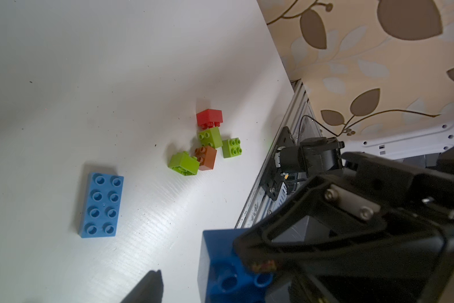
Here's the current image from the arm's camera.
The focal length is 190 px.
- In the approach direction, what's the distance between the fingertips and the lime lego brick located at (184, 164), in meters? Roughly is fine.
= 0.18
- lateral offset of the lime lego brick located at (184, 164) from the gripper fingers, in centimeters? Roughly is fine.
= left: 6
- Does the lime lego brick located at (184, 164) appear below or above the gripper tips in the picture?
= above
